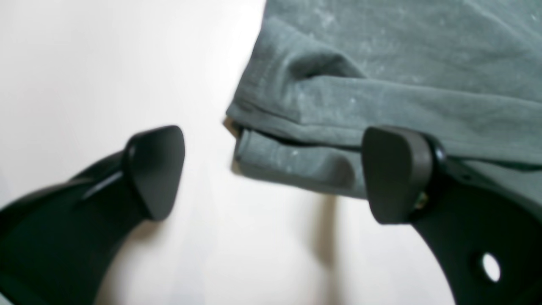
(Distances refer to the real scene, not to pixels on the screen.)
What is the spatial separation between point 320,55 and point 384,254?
0.120 meters

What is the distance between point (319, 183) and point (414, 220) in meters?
0.062

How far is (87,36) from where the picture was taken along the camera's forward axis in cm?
13.0

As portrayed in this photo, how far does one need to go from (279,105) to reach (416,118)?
81mm

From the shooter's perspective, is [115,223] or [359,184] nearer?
[115,223]

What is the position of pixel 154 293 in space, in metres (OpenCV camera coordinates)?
(-0.065, 0.075, 0.123)

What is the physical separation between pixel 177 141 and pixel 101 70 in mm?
84

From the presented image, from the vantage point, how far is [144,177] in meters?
0.069

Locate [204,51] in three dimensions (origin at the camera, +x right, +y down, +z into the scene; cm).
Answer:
(-4.2, -6.1, 13.5)

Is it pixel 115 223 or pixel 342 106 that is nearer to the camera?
pixel 115 223

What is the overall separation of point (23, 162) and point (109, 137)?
4.8 cm

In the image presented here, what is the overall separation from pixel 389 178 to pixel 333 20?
4.30 inches

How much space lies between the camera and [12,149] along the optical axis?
0.124m

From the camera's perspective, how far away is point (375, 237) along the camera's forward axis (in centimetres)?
13.5

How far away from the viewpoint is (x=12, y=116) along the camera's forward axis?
0.409 ft

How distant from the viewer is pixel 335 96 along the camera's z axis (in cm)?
13.0

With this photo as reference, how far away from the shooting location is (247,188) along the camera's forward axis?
0.428 ft

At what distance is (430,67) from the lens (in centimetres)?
14.3

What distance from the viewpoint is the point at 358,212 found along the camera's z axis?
0.443 feet

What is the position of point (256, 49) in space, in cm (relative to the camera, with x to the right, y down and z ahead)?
(-1.1, -5.8, 12.7)
